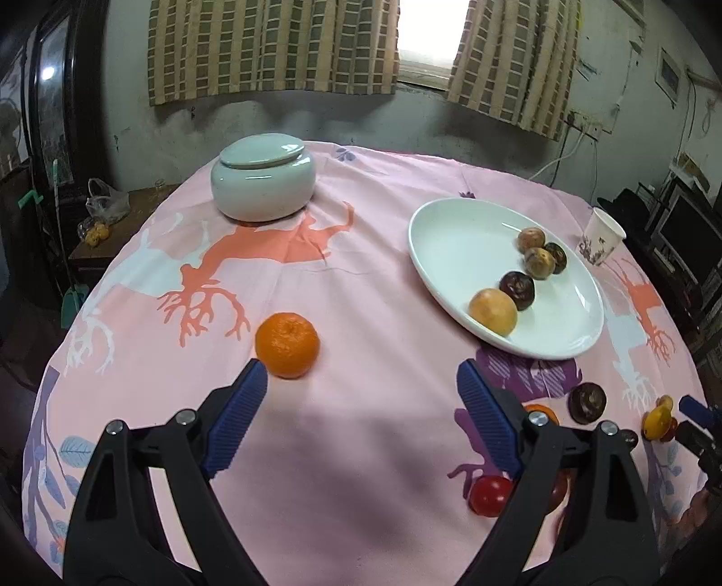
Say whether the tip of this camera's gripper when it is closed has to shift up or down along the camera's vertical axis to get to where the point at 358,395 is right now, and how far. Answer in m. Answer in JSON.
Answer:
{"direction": "down", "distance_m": 0.042}

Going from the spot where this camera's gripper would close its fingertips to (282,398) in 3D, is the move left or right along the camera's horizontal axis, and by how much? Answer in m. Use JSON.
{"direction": "left", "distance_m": 0.054}

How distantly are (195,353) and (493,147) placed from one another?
3.654 ft

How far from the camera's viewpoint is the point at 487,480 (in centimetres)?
13.4

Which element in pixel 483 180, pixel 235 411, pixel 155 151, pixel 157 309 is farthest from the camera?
pixel 155 151

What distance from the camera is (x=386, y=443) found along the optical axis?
0.162 metres

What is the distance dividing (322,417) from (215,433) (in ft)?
0.384

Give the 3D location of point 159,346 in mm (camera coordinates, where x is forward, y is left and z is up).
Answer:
(179, 165, -50)

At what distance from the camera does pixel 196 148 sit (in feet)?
2.850

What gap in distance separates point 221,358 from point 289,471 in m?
0.098

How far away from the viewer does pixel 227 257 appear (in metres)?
0.265

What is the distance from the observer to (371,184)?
15.11 inches

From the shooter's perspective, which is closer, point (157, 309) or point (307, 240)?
point (157, 309)

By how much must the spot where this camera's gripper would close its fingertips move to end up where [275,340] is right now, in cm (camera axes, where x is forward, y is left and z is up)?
(4.6, 5.6, -0.1)

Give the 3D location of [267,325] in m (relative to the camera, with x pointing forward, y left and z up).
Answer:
(0.185, 0.065, -0.027)

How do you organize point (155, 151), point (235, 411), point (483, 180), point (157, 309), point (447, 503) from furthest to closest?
point (155, 151) → point (483, 180) → point (157, 309) → point (447, 503) → point (235, 411)

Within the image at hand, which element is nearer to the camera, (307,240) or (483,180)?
(307,240)

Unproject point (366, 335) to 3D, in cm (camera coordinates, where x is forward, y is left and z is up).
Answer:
(22.0, -0.4, -4.0)

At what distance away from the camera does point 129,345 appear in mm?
171

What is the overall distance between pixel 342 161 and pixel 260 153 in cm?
19.3

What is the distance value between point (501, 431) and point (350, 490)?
0.383ft

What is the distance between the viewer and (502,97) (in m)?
0.626

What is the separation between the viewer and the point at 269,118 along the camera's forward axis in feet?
2.718

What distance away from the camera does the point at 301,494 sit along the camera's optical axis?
0.131m

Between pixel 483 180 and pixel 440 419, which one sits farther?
pixel 483 180

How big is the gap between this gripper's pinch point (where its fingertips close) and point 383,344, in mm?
88

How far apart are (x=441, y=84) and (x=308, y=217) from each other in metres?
0.810
